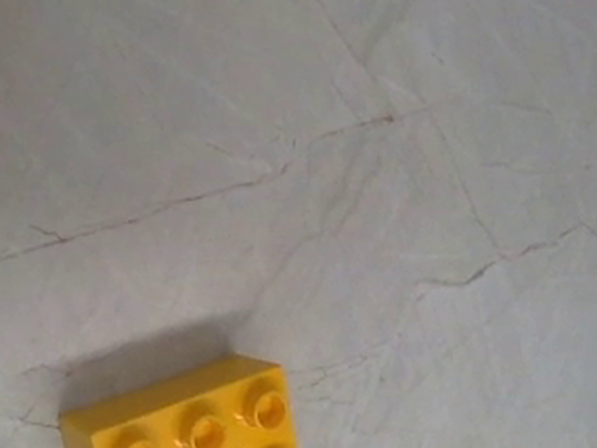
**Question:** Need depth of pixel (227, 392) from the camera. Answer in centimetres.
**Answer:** Roughly 17.5 cm.

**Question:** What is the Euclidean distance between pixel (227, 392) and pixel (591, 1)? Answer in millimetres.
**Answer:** Roughly 174 mm.

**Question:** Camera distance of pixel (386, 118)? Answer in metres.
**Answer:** Roughly 0.227 m.

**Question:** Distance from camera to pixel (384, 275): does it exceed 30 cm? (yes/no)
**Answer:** No.

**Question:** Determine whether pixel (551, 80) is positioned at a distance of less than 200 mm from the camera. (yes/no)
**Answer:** No.

